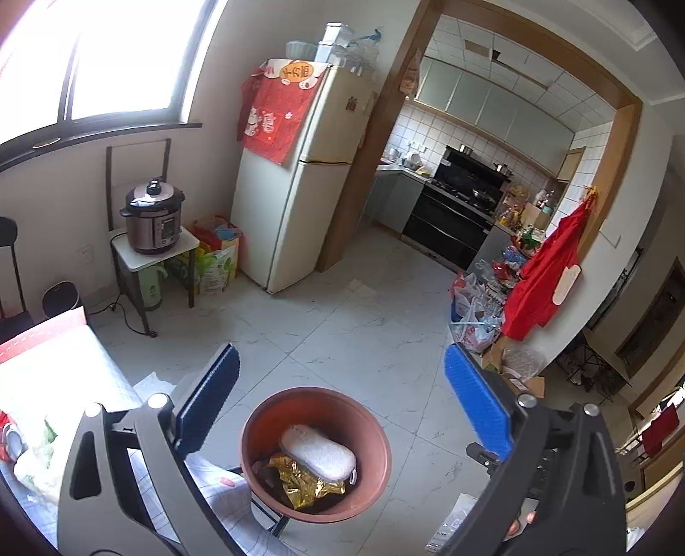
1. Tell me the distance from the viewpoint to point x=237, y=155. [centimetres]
About 146.9cm.
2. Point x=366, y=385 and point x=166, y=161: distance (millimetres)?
That's roughly 1608mm.
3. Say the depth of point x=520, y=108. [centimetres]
I'd say 205.1cm.
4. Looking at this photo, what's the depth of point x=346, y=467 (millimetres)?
Close to 401mm.
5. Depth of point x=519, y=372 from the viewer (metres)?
Maybe 1.527m.
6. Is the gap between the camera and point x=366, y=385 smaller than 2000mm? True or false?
True.
